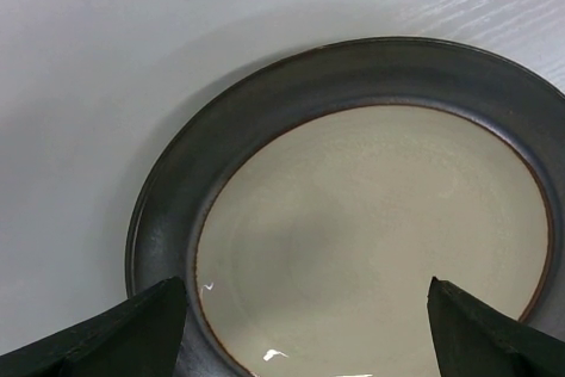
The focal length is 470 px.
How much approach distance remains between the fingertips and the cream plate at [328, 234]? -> 2.3 in.
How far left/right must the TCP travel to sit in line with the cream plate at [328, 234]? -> Right 0.3 in.
